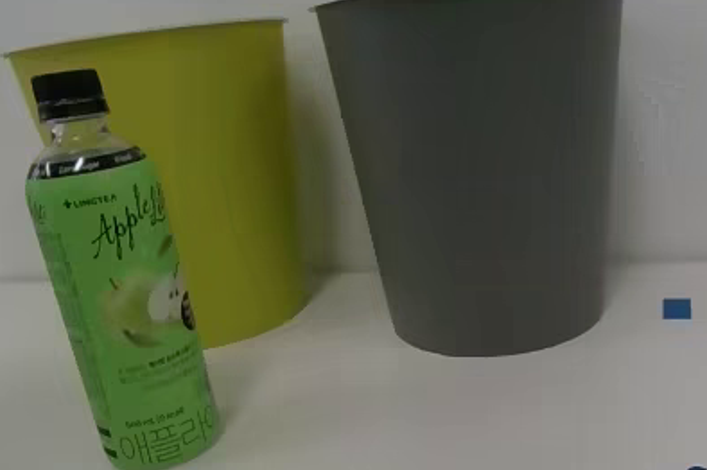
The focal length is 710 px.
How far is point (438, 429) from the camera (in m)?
0.386
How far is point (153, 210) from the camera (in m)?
0.349
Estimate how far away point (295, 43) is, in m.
0.599
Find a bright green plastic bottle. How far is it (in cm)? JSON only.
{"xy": [112, 257], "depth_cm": 33.8}
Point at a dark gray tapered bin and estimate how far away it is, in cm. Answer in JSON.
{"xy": [481, 149], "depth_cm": 40.8}
